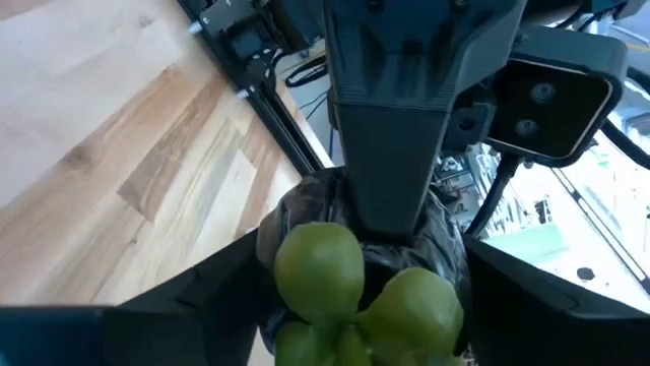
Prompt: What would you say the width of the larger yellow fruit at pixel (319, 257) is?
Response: Approx. 1.9 cm

